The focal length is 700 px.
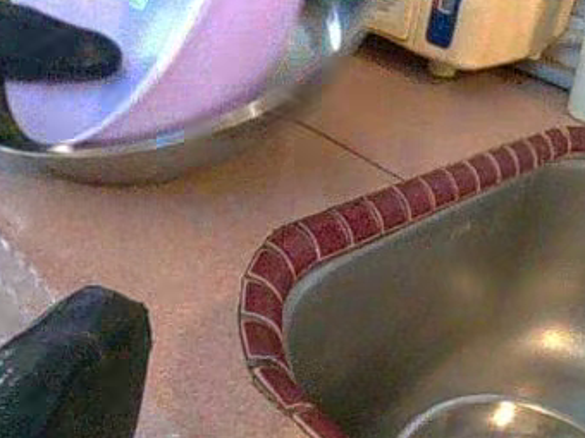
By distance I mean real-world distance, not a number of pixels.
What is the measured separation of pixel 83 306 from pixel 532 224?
0.35 m

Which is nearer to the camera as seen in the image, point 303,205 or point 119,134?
point 119,134

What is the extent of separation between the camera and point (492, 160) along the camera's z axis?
0.36 meters

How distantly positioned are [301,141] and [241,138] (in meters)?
0.08

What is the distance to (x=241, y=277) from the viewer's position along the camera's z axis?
0.24m

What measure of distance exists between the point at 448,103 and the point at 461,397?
0.570 feet

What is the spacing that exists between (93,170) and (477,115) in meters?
0.23

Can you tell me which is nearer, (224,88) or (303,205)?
(224,88)

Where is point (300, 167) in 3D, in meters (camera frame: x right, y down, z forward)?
(0.004, -0.023, 0.319)

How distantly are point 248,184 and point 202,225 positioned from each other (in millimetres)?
40

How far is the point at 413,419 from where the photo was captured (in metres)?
0.35

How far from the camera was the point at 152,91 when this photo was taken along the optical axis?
9.46 inches

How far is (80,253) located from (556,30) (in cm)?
37.7

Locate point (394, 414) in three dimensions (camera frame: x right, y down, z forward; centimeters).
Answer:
(5.3, 10.2, 35.0)

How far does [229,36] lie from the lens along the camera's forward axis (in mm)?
236

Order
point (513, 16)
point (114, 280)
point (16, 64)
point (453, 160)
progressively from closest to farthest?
point (114, 280), point (16, 64), point (453, 160), point (513, 16)

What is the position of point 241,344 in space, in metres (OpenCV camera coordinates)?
(-0.015, 0.038, 0.209)

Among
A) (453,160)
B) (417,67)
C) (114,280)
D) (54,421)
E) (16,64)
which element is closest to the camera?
(54,421)

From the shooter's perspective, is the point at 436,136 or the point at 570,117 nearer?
the point at 436,136

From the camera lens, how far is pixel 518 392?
0.40 metres

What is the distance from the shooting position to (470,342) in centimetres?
40.0

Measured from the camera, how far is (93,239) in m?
0.25

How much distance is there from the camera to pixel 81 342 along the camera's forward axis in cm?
7.7
